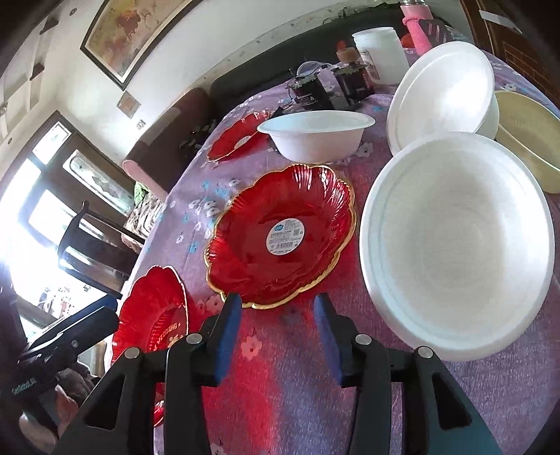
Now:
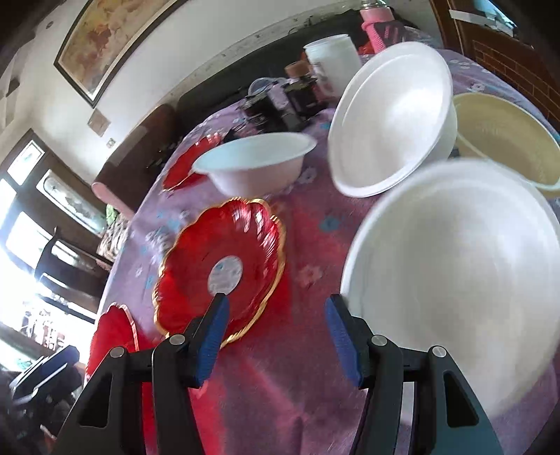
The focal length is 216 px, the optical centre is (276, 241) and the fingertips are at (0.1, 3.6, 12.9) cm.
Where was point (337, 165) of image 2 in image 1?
[395, 141]
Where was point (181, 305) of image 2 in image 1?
[236, 263]
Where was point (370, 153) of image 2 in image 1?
[422, 134]
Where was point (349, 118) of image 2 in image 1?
[406, 102]
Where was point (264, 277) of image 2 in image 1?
[332, 234]
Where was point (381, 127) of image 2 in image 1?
[431, 113]
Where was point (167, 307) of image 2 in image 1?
[220, 265]
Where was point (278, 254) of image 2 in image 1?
[348, 212]
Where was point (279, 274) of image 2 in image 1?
[352, 229]
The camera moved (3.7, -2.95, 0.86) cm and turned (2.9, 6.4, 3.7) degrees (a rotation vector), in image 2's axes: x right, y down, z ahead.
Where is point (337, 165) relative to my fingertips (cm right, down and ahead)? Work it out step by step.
Match in image 1: (395, 141)
Lens distortion: too large to triangulate
Estimated depth ≈ 19.2 cm
Right of the camera ≈ 5.9 cm
Down from the camera ≈ -7.3 cm
Offset = (right, down, depth) − fingertips = (5.9, -7.3, 19.2) − (0.1, 3.6, 12.9) = (5.8, -10.9, 6.3) cm
Between the fingers? no
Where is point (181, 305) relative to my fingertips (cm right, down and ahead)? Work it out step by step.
Match in image 1: (236, 263)
Lens distortion: too large to triangulate
Estimated depth ≈ 21.1 cm
Right of the camera ≈ -10.4 cm
Down from the camera ≈ 7.0 cm
Offset = (right, down, depth) − fingertips = (-10.4, 7.0, 21.1) − (0.1, 3.6, 12.9) = (-10.5, 3.4, 8.2) cm
Between the fingers? no
